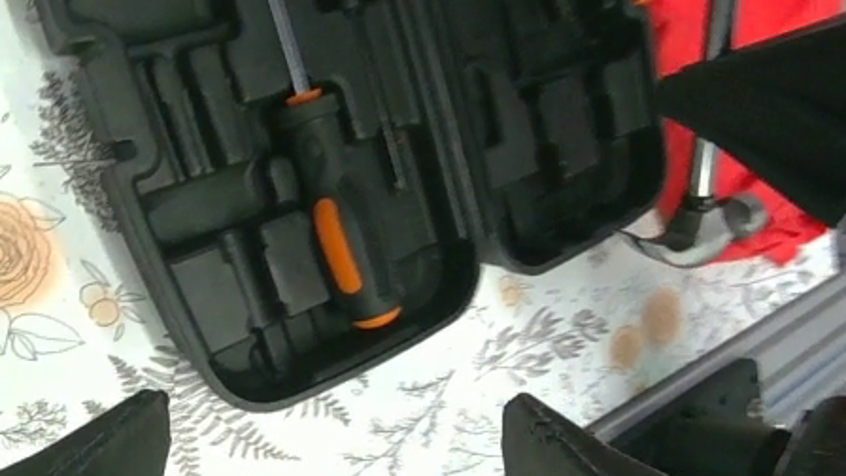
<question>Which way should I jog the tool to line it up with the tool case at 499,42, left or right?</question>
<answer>Right</answer>
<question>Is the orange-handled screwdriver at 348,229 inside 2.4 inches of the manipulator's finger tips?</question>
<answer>No</answer>
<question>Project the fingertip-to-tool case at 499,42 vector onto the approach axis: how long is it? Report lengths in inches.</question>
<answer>Approx. 10.1 inches</answer>
